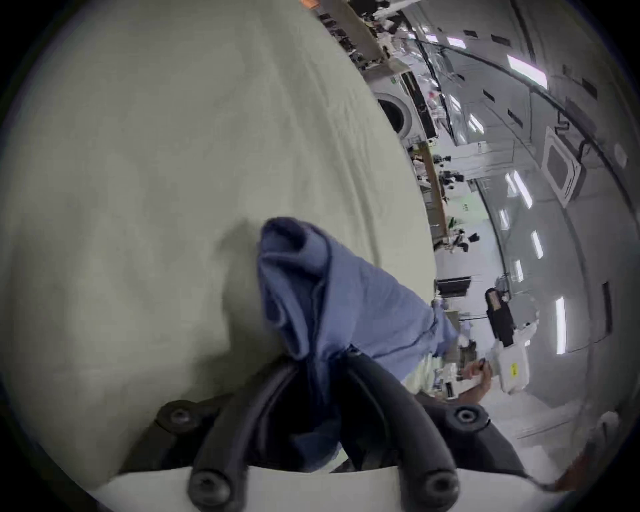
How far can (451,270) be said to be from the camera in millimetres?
4086

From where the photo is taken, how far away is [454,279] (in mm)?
4024

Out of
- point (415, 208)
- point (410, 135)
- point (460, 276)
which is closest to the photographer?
point (415, 208)

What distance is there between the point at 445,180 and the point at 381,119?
13.829ft

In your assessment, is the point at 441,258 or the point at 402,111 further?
the point at 441,258

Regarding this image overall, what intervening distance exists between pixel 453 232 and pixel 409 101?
3683mm

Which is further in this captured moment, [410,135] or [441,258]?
[441,258]

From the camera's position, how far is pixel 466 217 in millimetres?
4036

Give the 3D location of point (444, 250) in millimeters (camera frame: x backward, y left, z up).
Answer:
(-4199, -3177, 156)

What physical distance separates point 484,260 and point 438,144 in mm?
4506

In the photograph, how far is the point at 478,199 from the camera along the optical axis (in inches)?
159.15

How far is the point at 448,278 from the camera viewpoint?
408.2cm

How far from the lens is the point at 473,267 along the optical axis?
373.8 centimetres

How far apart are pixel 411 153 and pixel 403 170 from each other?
102.7 cm

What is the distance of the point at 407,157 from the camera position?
0.944m

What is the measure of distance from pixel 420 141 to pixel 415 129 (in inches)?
4.78

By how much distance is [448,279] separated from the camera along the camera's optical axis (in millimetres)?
4107

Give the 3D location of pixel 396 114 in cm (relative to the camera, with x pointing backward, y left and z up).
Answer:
(-104.6, -54.5, 101.9)

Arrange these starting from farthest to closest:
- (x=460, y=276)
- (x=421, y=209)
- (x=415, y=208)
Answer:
(x=460, y=276), (x=421, y=209), (x=415, y=208)

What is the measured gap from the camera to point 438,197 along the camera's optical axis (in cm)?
162.0

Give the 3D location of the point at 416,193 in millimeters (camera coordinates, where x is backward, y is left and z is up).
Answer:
(-800, -456, 299)

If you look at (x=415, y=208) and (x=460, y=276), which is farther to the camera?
(x=460, y=276)

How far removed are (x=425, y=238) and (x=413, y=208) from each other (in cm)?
31.6
